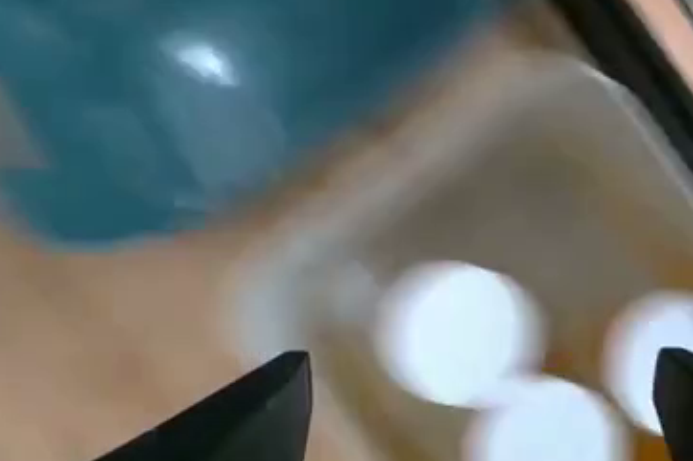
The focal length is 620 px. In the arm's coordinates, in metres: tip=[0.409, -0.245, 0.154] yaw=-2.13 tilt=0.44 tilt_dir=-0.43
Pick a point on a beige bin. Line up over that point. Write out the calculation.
Beige bin: pixel (611, 152)
Going straight down, the gripper lands at: (482, 349)
Offset right in the picture: about 0.054 m
Offset up in the picture: about 0.079 m
Picture right, in the arm's axes = (cos(yaw), sin(yaw)) = (cos(-2.13), sin(-2.13)) = (-0.531, -0.848)
Picture up, in the arm's axes = (-sin(yaw), cos(yaw)) = (0.848, -0.531)
Move = offset right * picture right + offset up * picture up = 0.054 * (-0.531, -0.848) + 0.079 * (0.848, -0.531) = (0.038, -0.088) m
Target = tip + move = (0.409, -0.245) + (0.038, -0.088) = (0.447, -0.333) m
Distance to move = sqrt(0.038^2 + (-0.088)^2) = 0.096 m
Lined up to begin with (within 0.02 m)? 0.096 >= 0.02, so no
